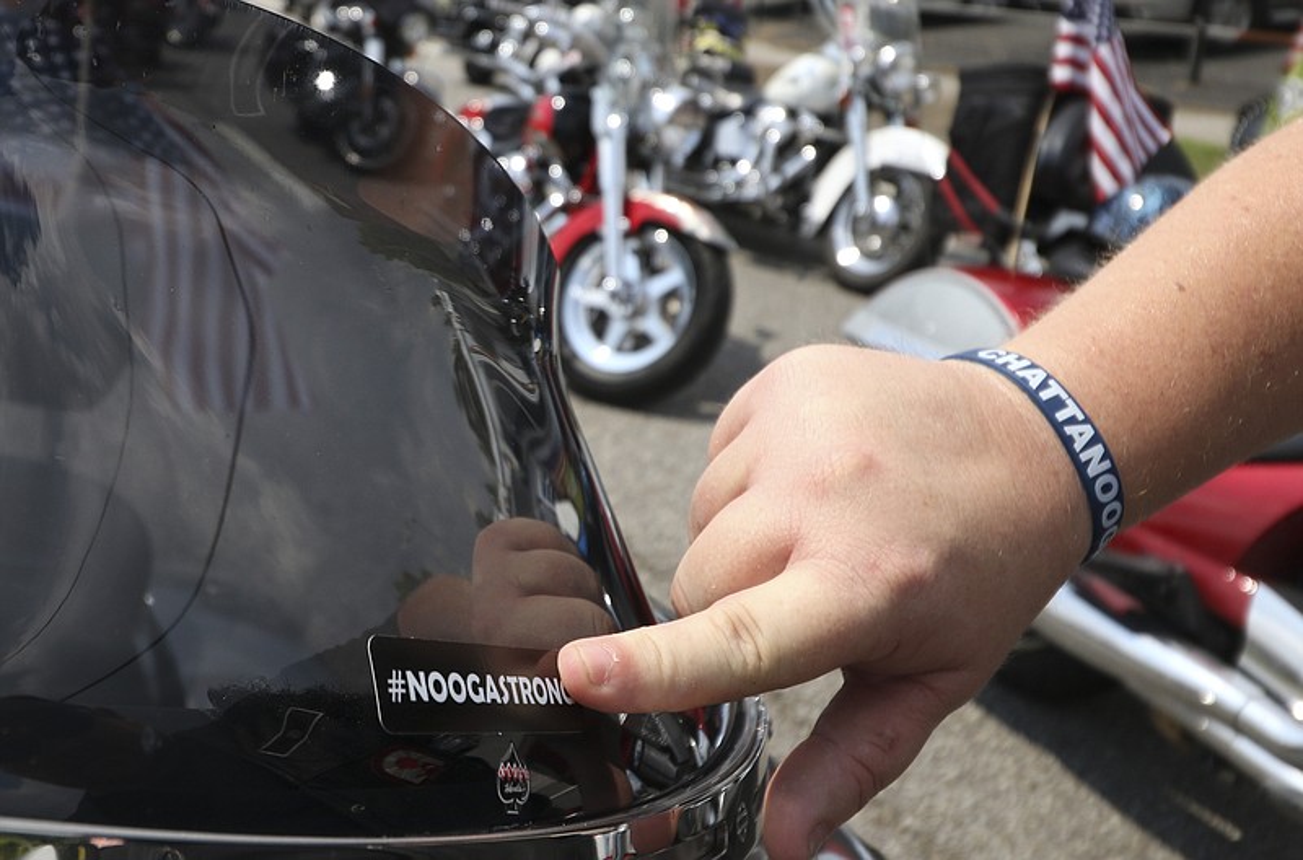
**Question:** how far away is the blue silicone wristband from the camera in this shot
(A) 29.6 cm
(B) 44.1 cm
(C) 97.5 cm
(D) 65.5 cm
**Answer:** D

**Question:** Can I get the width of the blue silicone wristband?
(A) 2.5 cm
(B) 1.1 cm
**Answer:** B

